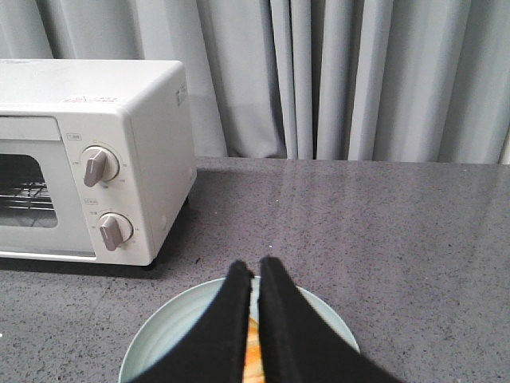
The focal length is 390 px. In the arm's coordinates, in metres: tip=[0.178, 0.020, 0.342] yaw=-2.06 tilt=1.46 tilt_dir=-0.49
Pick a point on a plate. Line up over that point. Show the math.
Plate: pixel (176, 317)
Spot straight below the gripper: below the picture
Gap right in the picture ~ -0.090 m
Gap up in the picture ~ 0.195 m
Picture right, in the arm's axes = (cos(yaw), sin(yaw)) = (cos(-2.06), sin(-2.06)) = (-0.470, -0.883)
Picture up, in the arm's axes = (-sin(yaw), cos(yaw)) = (0.883, -0.470)
Move = gap right * picture right + gap up * picture up = -0.090 * (-0.470, -0.883) + 0.195 * (0.883, -0.470) = (0.214, -0.012) m
Goal = tip + move = (0.178, 0.020) + (0.214, -0.012) = (0.392, 0.008) m
Length of the move = sqrt(0.214**2 + (-0.012)**2) = 0.214 m
Lined up to begin with (within 0.02 m)? 0.214 >= 0.02, so no
